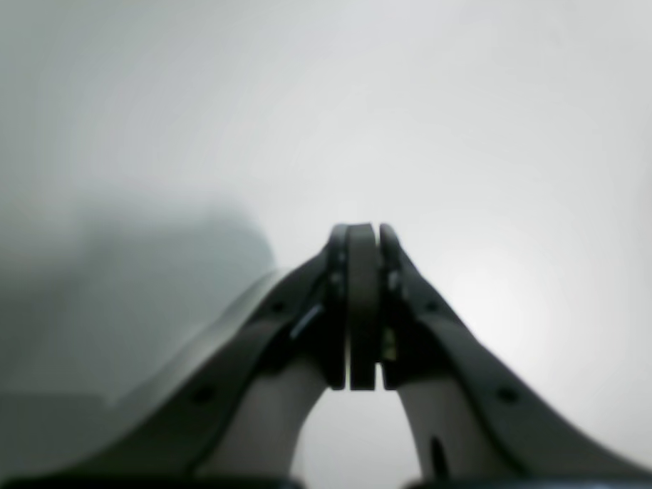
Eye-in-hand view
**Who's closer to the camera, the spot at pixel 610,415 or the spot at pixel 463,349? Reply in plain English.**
The spot at pixel 463,349 sits closer.

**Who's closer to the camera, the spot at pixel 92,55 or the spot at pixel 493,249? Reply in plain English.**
The spot at pixel 92,55 sits closer.

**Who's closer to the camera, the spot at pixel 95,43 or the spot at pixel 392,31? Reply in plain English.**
The spot at pixel 95,43 sits closer.

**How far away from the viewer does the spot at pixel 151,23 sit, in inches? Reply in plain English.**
About 5.8 inches from the camera.

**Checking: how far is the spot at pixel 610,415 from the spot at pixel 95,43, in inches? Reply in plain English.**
My estimate is 10.5 inches.

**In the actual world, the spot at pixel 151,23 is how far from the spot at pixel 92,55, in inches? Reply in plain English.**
Somewhere around 0.9 inches.

